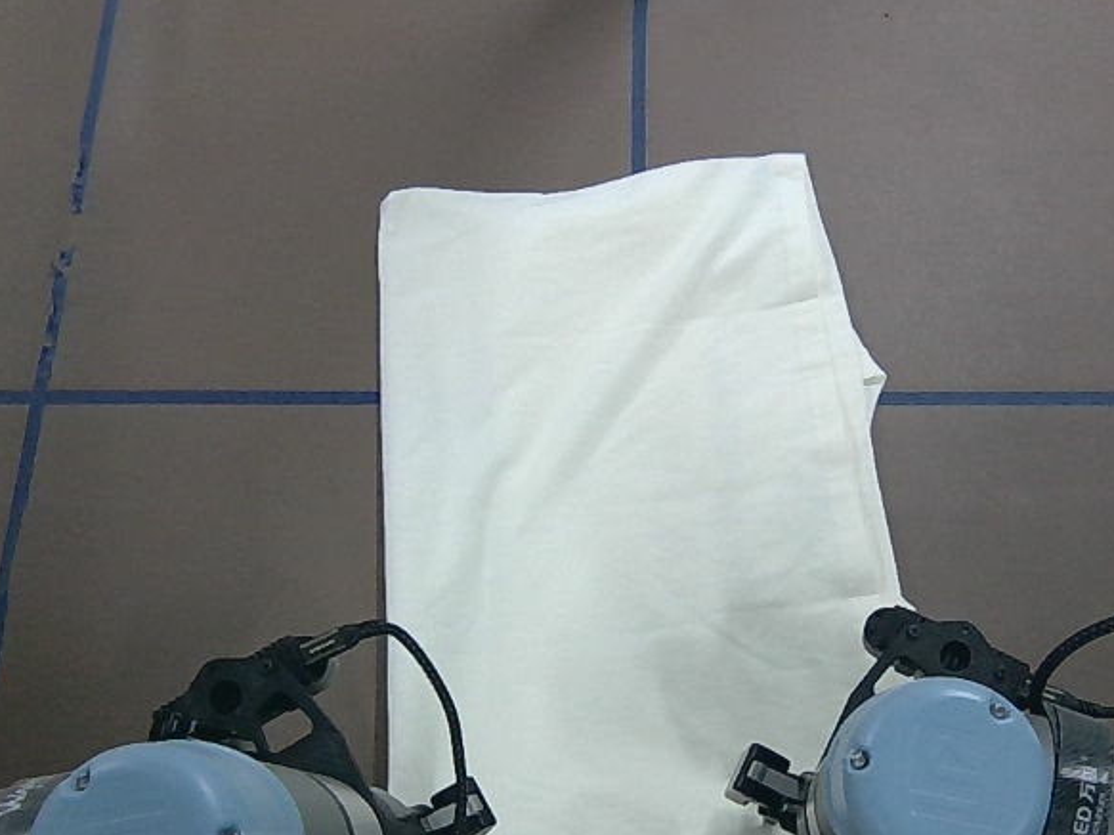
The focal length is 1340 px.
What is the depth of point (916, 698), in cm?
48.0
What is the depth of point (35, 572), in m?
0.852
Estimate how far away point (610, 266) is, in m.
0.917
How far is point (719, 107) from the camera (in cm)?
98.6
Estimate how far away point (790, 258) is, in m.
0.925
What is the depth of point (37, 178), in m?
0.955
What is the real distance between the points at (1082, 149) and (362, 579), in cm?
60.1
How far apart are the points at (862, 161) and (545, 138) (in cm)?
23.2
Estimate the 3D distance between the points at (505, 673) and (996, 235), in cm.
46.6
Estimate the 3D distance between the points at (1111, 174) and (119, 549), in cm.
73.7
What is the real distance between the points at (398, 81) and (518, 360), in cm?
26.0
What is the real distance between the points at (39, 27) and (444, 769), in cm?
65.8
